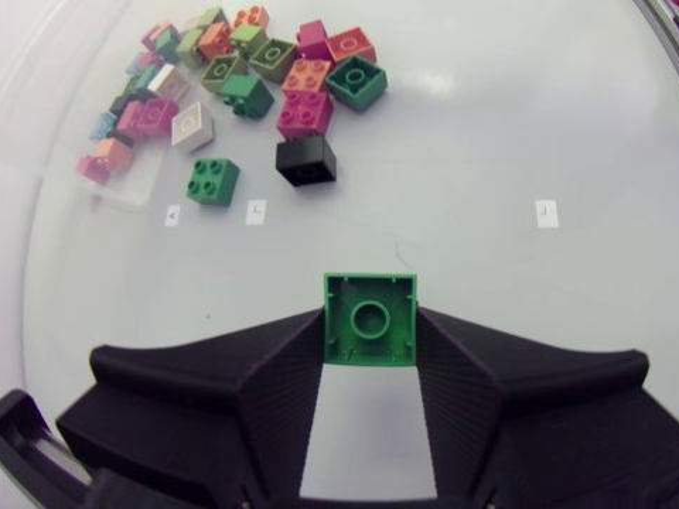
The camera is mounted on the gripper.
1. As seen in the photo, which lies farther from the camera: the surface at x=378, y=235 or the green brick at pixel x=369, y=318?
the surface at x=378, y=235
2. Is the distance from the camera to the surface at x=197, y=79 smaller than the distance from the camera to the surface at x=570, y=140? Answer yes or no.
no
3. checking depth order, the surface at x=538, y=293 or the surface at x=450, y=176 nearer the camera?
the surface at x=538, y=293
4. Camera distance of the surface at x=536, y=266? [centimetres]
17.1 cm
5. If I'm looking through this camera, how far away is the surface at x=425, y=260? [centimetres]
19.0 cm
